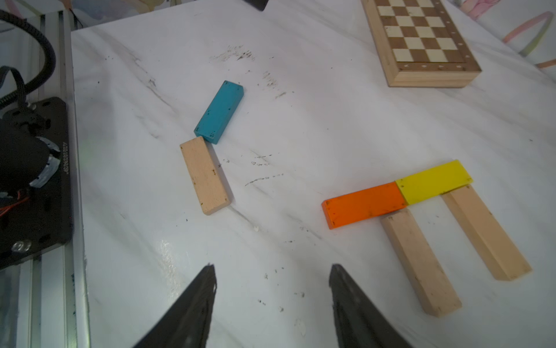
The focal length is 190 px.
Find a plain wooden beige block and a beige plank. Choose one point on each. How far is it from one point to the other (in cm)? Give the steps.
Plain wooden beige block: pixel (437, 295), depth ~ 18.7 cm
Beige plank: pixel (211, 193), depth ~ 22.1 cm
Offset across the image ~ 24.4 cm
Depth offset = 22.1 - 18.7 = 3.4 cm
Distance = sqrt(offset across the image**2 + depth offset**2) = sqrt(24.4**2 + 3.4**2) = 24.6 cm
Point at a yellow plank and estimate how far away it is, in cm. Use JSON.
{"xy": [444, 178], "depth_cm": 23.5}
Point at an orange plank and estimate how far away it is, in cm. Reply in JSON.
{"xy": [381, 199], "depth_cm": 22.2}
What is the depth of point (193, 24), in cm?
36.3
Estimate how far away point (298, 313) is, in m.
0.19
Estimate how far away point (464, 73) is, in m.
0.29
